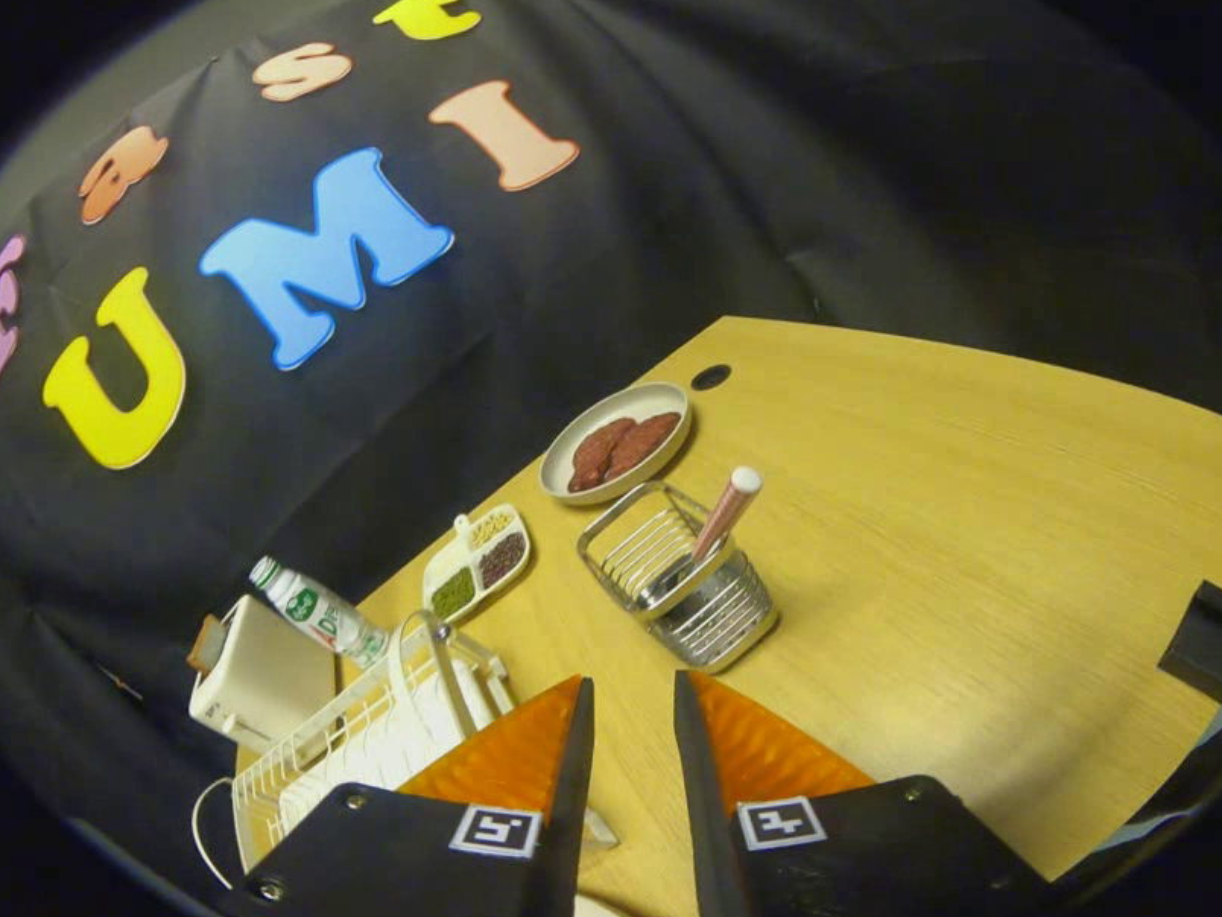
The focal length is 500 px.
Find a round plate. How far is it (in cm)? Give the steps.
Location: (655, 399)
Edge pixels: (543, 485), (689, 403)
Span in pixels = √((689 - 543)² + (485 - 403)²) = 167 px
Real span ≈ 19.4 cm
Distance from the camera = focal length · real span / span in pixels = 500 · 19.4 / 167 = 58.1 cm
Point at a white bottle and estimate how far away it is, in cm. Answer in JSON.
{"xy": [304, 599], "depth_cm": 41.5}
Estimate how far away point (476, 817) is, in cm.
6.5
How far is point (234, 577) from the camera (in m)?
0.625
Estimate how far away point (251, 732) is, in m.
0.329
